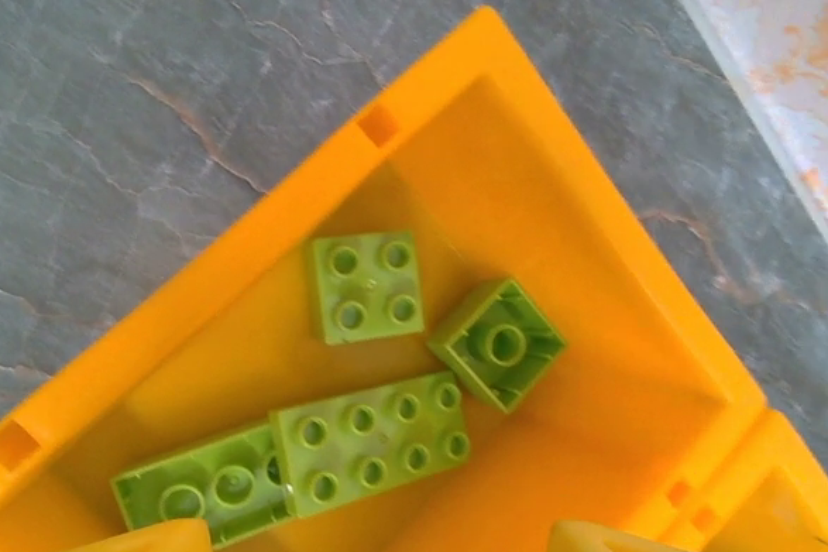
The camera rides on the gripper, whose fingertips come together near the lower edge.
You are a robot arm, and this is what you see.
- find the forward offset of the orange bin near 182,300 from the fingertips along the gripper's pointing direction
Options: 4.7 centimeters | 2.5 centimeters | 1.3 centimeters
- 2.5 centimeters
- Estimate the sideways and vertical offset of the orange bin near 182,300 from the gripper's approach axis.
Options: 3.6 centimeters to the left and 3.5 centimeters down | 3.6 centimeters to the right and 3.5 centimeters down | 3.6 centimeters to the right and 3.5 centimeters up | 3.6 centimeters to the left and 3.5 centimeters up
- 3.6 centimeters to the left and 3.5 centimeters up
